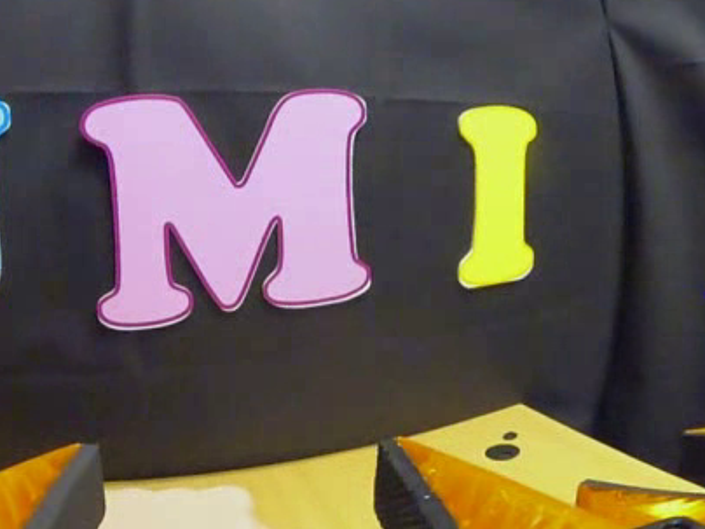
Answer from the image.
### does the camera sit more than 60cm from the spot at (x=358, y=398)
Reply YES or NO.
YES

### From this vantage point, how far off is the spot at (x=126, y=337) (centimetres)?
Close to 64.0cm.

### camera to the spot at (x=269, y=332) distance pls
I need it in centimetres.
Roughly 71.7cm from the viewpoint.

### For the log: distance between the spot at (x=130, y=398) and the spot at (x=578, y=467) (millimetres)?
Best guess: 645mm.

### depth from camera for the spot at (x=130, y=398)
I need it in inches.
Roughly 26.0in.

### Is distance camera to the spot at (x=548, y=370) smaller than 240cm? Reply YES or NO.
YES

